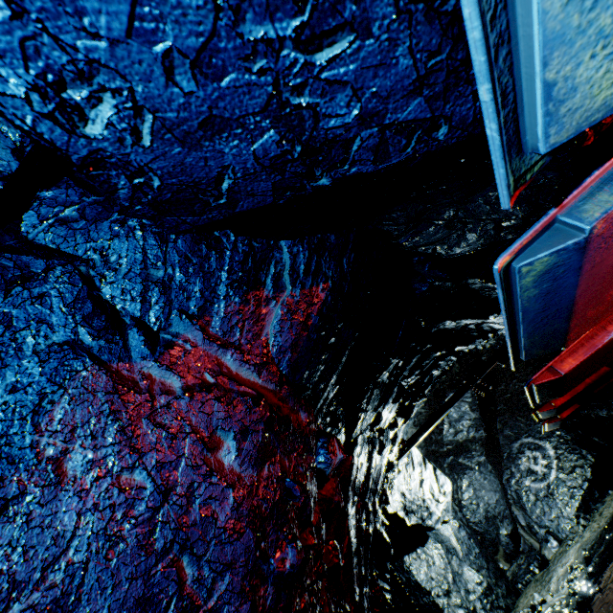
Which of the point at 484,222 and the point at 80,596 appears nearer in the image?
the point at 80,596

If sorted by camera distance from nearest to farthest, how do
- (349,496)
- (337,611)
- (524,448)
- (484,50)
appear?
(484,50) → (337,611) → (349,496) → (524,448)

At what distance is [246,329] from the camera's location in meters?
1.74

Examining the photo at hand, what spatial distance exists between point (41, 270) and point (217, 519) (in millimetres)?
1308

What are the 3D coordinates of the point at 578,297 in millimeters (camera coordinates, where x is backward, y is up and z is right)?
(-1903, 57, 1686)

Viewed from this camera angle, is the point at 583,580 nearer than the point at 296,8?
No

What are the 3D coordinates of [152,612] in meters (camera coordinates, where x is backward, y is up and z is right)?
(-1.16, -1.16, -0.58)

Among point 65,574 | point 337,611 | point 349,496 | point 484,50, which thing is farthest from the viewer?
point 349,496

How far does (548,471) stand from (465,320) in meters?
12.1

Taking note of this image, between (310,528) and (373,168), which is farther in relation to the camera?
(310,528)

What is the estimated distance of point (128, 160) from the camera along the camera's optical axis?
762 millimetres

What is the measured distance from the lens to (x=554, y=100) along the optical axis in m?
0.64

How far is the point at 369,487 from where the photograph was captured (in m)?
3.85

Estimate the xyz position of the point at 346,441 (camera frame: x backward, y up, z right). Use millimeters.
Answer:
(-3467, -1522, 450)

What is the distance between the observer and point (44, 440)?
43.5 inches

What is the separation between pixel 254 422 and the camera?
62.6 inches

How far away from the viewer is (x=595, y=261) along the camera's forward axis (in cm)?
165

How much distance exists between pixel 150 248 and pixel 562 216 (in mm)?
1969

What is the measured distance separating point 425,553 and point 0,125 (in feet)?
46.2

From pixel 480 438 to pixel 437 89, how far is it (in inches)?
639

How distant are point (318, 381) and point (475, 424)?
14873mm

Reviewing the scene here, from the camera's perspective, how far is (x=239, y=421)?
1547 mm

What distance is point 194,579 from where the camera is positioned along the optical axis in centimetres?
127
